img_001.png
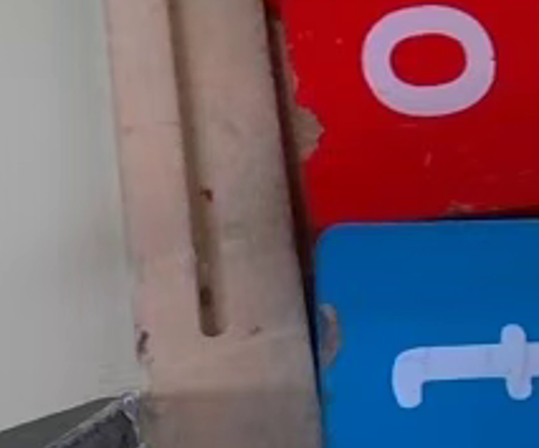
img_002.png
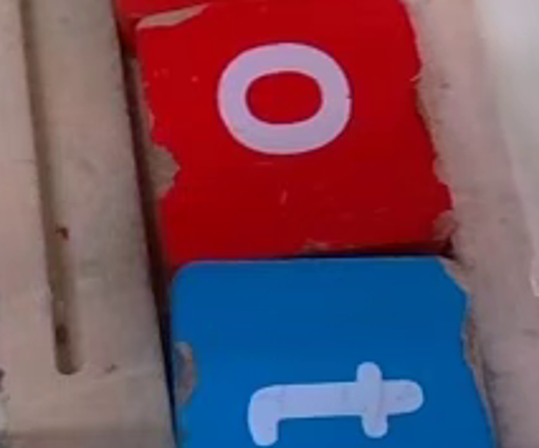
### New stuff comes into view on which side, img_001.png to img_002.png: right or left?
right

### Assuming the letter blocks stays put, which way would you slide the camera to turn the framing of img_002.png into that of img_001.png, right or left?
left

